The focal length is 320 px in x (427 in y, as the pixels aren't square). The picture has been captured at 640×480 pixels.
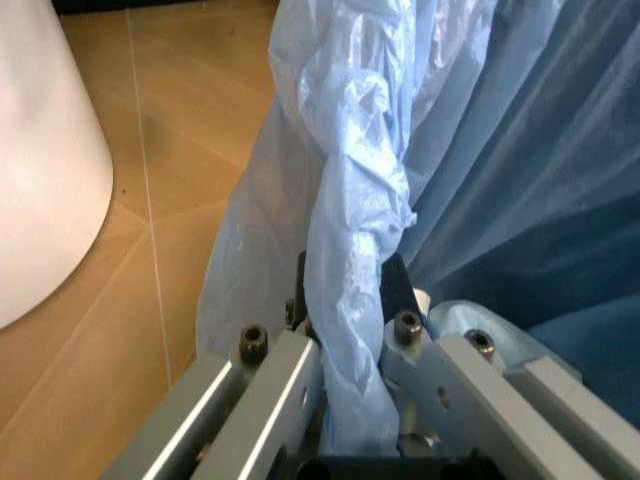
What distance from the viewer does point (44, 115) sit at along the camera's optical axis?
1.106ft

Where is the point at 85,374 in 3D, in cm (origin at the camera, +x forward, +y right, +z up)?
(39.6, -28.6, -12.3)

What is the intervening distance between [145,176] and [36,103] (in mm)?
201

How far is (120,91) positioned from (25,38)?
0.994ft

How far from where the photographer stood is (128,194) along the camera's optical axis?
50.6 cm

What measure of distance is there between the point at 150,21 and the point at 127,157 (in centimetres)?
29.0

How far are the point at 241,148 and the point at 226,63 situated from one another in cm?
17.9

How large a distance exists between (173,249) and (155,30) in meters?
0.411

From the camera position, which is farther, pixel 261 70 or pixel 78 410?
pixel 261 70

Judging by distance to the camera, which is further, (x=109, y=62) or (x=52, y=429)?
(x=109, y=62)

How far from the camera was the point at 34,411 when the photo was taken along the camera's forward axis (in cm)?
37.3

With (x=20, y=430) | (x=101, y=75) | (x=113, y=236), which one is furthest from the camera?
(x=101, y=75)

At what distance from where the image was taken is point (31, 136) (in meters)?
0.326

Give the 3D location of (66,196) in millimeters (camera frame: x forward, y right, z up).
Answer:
(389, -304, 41)

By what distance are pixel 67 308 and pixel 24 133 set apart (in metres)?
0.185

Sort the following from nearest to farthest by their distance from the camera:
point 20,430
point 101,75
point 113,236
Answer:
point 20,430 → point 113,236 → point 101,75

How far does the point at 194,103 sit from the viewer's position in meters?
0.603

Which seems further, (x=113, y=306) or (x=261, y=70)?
(x=261, y=70)

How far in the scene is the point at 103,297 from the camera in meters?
0.436

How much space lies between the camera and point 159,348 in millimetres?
420

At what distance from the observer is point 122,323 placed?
0.426 meters

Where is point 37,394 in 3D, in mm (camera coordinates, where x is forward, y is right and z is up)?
(380, -331, -136)

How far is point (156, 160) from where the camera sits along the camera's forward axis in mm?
539
